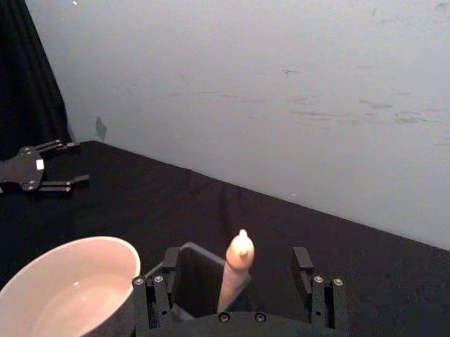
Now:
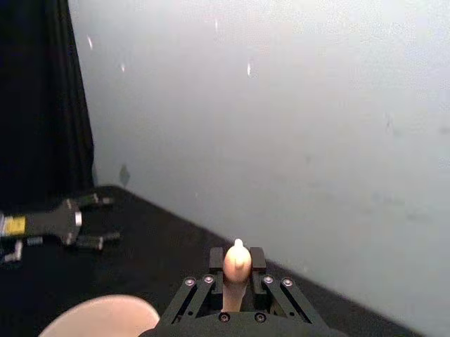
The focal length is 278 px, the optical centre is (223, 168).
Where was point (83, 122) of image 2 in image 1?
[45, 75]
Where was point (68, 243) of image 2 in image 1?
[30, 189]
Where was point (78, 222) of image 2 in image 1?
[40, 169]
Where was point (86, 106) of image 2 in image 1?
[45, 56]
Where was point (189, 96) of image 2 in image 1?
[150, 21]
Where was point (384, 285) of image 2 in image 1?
[374, 197]
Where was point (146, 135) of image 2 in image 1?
[113, 77]
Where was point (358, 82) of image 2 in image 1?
out of view
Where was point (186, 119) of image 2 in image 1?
[152, 50]
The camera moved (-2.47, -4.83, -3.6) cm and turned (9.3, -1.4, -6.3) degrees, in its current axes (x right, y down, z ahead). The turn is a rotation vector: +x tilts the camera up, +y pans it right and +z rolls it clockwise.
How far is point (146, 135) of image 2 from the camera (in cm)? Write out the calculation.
Same point in image 1: (113, 77)
Lens distortion: small
Without the rotation = (113, 77) rotated by (-9.3, 1.4, 6.3) degrees = (133, 115)
Disparity in y = 115 - 135 = -20 px
Pixels from centre = 115 - 168 = -53 px
Depth = (focal length × move down - pixels from centre × move ahead) / disparity = (278 × (-4.83) - (-53) × (-3.6)) / (-20) = (-1342.74 - 190.8) / (-20) = -1533.54 / (-20) = 76.7 cm
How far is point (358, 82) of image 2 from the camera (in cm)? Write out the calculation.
Same point in image 1: out of view, so can't triangulate
Depth by eye ≈ 38.0 cm
